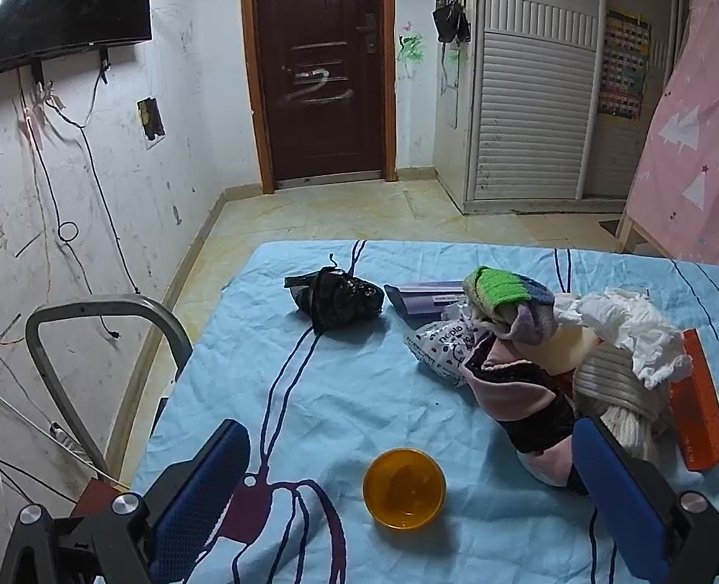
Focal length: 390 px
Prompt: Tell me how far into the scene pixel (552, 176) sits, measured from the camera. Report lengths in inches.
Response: 78.2 in.

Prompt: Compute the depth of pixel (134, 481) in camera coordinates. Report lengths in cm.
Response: 20.2 cm.

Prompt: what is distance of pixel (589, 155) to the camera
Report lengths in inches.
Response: 75.2 in.

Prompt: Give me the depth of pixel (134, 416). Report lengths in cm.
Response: 115.6 cm.

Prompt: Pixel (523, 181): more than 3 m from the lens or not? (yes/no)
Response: No.

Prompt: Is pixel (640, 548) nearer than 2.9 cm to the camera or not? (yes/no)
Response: No.

